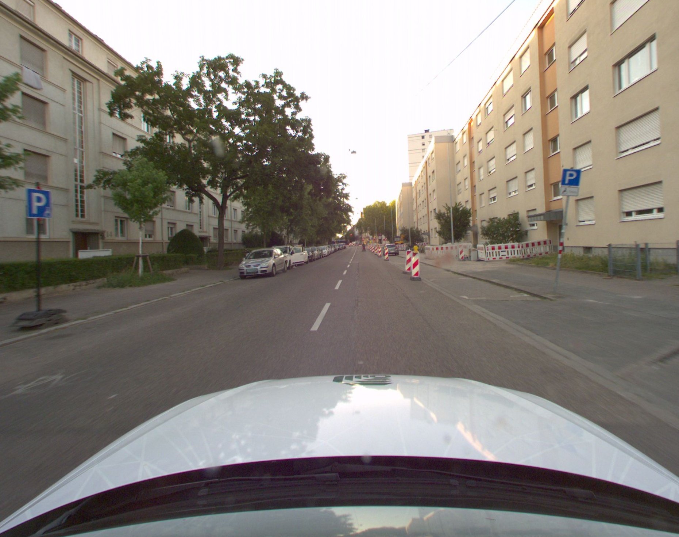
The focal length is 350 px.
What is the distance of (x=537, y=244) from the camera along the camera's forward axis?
2166 cm

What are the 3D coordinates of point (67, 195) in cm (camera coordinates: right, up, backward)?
(-1644, 443, -2207)

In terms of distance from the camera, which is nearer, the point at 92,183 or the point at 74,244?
the point at 92,183

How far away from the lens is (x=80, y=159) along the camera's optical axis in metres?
24.6

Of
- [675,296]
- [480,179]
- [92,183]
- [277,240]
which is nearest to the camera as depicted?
[675,296]

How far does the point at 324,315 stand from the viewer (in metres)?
7.81

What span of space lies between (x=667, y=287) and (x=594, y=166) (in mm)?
10074

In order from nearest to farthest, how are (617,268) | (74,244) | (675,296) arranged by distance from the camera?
1. (675,296)
2. (617,268)
3. (74,244)

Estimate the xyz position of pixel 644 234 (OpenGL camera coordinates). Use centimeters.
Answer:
(1235, 134, -1359)

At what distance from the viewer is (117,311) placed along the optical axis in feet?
31.7

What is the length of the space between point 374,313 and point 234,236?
151 feet

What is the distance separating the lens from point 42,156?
20562 mm

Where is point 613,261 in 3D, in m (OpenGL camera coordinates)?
(9.41, 0.24, -11.68)

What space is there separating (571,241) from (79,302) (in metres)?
22.5

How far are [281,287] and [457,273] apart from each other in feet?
28.5

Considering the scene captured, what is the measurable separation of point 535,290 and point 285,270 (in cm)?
1389

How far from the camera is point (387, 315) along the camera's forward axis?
25.3ft

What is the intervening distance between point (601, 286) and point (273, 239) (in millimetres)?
46355

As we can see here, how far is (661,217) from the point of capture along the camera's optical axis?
497 inches

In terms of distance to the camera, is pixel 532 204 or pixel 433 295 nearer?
pixel 433 295

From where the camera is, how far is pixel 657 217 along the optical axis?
1281cm

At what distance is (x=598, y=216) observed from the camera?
16.5m
